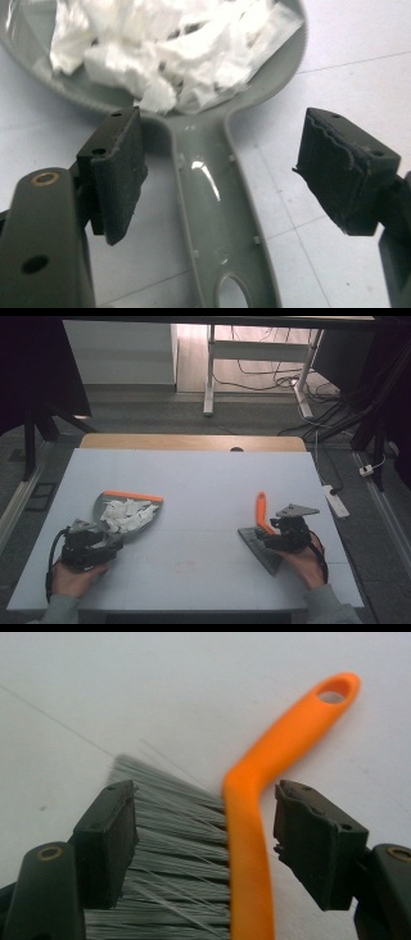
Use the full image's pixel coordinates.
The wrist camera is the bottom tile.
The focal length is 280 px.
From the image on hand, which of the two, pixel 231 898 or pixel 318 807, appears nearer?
pixel 318 807

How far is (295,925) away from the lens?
12.4 cm

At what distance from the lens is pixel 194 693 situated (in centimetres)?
18.9

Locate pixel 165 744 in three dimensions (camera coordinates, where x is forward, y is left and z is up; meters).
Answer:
(0.167, 0.025, 0.025)

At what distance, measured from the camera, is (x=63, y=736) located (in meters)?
0.168

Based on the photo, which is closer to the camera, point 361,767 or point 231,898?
point 231,898

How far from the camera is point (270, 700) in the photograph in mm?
186

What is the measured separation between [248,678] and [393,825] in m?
0.123

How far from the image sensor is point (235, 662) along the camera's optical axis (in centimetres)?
20.4

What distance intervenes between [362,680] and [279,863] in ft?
0.479

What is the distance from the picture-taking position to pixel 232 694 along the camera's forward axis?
0.188m

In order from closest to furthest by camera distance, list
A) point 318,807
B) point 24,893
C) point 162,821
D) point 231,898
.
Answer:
1. point 24,893
2. point 318,807
3. point 231,898
4. point 162,821

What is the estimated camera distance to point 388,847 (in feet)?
0.227

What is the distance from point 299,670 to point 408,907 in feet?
0.598

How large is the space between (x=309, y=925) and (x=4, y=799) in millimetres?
167

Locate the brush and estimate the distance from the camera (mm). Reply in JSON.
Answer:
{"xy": [243, 849], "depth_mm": 116}

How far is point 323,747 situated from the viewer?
168mm

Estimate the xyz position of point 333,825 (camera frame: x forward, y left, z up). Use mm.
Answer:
(71, -31, -10)
